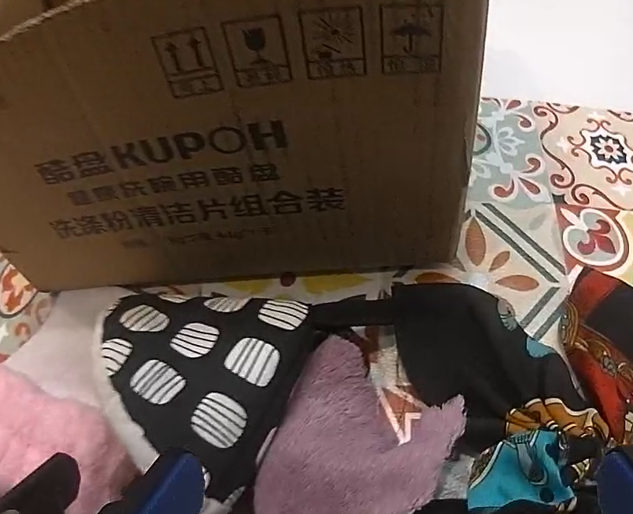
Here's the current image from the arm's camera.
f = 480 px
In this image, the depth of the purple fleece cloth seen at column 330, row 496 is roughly 13.7 centimeters.
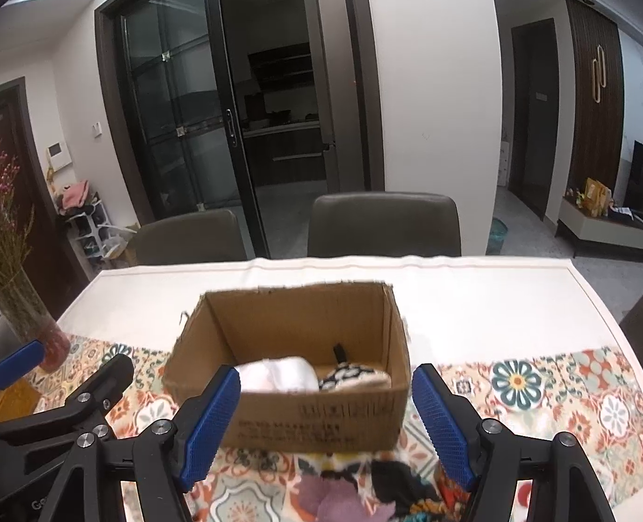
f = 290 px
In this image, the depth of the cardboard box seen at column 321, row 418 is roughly 23.0 centimeters.
